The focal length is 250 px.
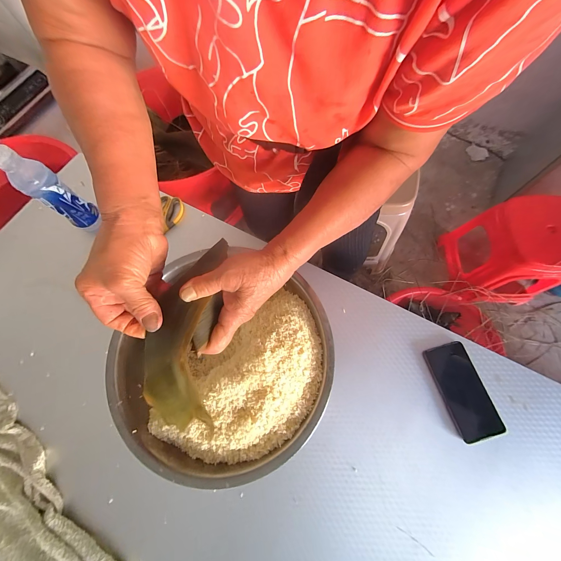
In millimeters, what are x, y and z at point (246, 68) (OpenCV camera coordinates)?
(-24, -151, 176)

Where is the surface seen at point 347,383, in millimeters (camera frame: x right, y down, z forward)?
(133, 204, 490)

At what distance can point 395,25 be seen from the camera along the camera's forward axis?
15.1 cm

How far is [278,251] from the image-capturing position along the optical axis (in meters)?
0.253

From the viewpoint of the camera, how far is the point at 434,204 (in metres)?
1.187

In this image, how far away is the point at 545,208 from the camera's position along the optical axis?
85.2 cm

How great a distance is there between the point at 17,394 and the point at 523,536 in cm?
96.7

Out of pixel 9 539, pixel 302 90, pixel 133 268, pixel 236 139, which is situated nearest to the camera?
pixel 302 90

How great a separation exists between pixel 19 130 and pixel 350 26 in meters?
1.317

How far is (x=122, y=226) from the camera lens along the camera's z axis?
0.727 ft

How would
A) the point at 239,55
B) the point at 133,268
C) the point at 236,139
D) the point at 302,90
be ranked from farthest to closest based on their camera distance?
the point at 236,139
the point at 133,268
the point at 302,90
the point at 239,55

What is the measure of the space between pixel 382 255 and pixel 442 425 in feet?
2.073

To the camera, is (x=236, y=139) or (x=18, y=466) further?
(x=18, y=466)

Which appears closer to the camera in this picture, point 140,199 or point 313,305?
point 140,199

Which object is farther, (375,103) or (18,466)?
(18,466)

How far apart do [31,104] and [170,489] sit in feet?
4.418

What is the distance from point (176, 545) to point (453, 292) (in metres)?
1.032

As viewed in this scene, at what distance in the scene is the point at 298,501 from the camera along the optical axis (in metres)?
0.432

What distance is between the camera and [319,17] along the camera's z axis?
15.1 centimetres

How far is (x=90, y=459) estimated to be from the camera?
1.536 ft

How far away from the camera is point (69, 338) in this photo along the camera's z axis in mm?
555

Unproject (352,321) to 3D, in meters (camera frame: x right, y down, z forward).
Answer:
(0.153, 0.088, 0.527)

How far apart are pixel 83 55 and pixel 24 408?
0.636 metres
